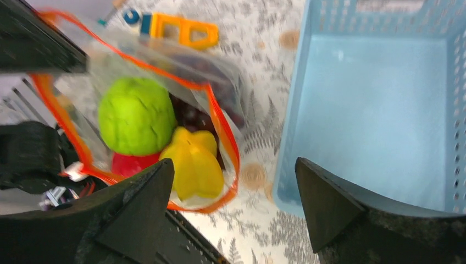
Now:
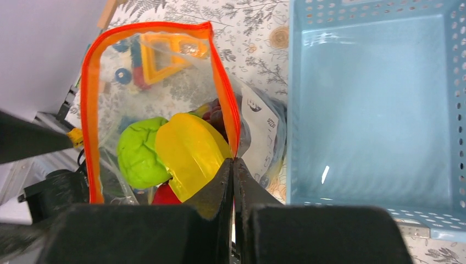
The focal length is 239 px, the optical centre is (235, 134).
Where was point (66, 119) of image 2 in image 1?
[56, 85]
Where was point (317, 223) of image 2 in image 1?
on the gripper
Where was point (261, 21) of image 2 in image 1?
[273, 23]
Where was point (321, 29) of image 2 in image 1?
[330, 38]
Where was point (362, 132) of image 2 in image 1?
[358, 140]
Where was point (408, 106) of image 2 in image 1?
[406, 121]
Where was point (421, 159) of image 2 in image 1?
[416, 175]
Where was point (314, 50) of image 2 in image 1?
[320, 56]
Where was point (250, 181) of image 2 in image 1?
on the gripper
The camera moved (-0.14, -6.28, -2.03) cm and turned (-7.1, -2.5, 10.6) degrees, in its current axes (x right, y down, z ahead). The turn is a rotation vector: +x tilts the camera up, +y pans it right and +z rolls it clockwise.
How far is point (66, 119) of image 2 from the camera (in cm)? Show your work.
In image 1: (56, 85)
Lens distortion: small
Corrected for the turn = (56, 85) rotated by (7.1, 2.5, -10.6) degrees = (59, 89)
Parallax in y = 89 - 119 = -30 px
Pixels from centre = 89 - 134 = -45 px
Depth = (focal length · move down - pixels from centre · move ahead) / parallax = (239 · (-6.28) - (-45) · (-2.03)) / (-30) = (-1500.92 - 91.35) / (-30) = -1592.27 / (-30) = 53.1 cm
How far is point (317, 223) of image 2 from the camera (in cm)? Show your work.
In image 1: it moves with the camera, so can't triangulate
Depth by eye ≈ 3.2 cm
